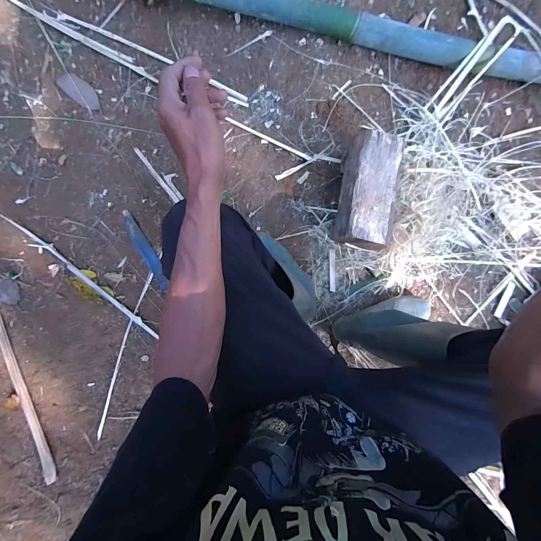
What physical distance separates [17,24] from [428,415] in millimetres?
1430

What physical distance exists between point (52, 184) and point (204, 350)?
80.6 cm

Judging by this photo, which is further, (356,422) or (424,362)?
(424,362)

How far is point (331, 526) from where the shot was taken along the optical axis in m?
0.202

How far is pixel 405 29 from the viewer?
30.88 inches

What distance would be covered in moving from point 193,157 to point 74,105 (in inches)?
32.35

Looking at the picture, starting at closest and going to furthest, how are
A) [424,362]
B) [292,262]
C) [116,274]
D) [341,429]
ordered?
[341,429] < [424,362] < [292,262] < [116,274]

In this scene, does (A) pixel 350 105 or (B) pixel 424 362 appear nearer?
(B) pixel 424 362

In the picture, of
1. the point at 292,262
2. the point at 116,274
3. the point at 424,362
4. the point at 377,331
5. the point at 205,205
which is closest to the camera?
the point at 205,205

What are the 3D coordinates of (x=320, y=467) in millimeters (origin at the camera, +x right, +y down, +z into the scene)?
(51, 201, 300)

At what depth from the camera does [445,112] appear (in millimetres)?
822

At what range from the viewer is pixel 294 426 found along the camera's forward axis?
12.59 inches

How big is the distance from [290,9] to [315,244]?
633 millimetres

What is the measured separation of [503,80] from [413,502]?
1.142 m

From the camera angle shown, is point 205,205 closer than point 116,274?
Yes

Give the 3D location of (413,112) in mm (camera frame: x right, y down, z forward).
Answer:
(404, -447, 828)

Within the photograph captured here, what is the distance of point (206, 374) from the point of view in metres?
0.335

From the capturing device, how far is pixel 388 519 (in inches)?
8.82

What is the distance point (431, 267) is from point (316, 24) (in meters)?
0.736

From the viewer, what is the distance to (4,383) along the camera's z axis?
778 millimetres

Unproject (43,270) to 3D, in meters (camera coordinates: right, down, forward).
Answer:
(-0.628, -0.001, 0.811)

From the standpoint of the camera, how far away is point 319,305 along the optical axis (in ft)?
2.617

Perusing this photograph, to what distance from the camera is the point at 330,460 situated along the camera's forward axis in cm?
31.2
